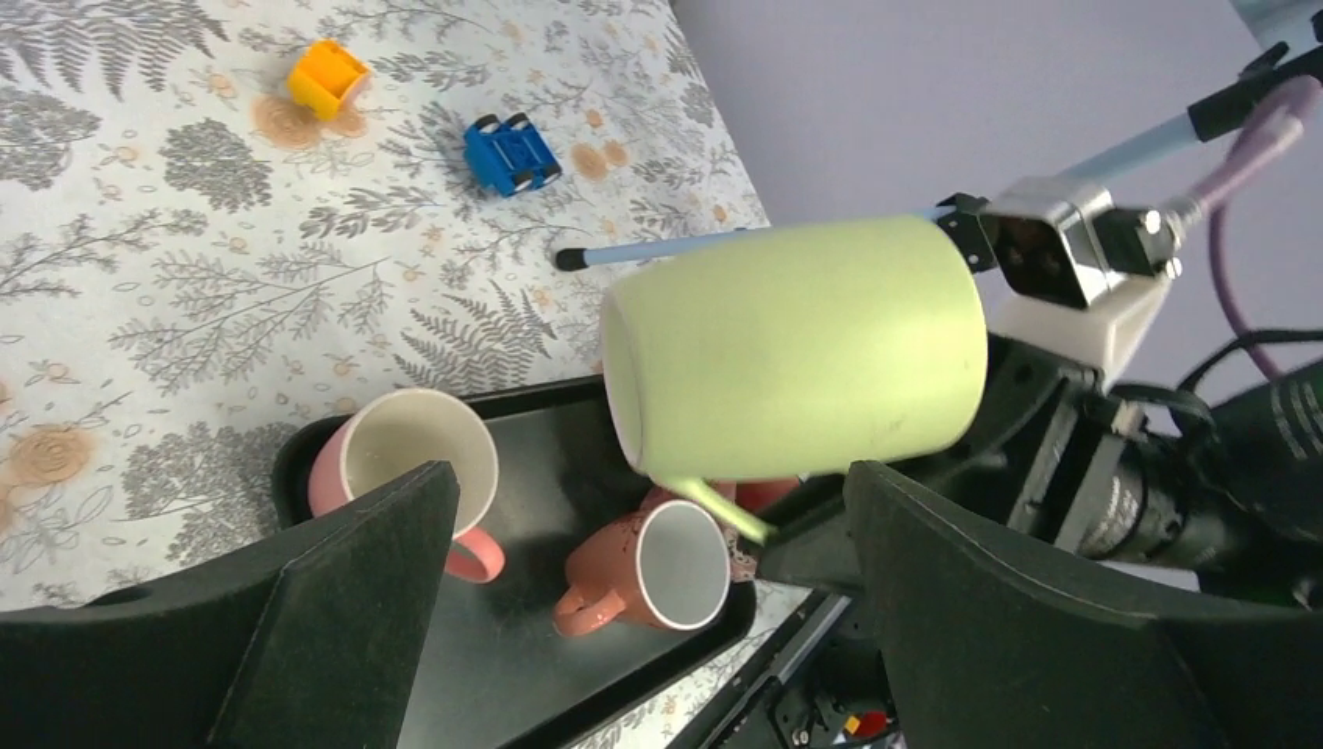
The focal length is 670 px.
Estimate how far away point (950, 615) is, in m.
0.097
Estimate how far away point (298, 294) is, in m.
0.427
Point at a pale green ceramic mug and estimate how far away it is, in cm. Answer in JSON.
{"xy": [796, 350], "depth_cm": 18.0}
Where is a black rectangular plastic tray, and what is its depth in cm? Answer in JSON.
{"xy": [500, 656], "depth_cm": 44.2}
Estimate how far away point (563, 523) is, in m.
0.503
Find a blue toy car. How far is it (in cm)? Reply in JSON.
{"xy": [512, 153], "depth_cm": 53.5}
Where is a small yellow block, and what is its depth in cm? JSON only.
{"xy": [326, 75], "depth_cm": 43.5}
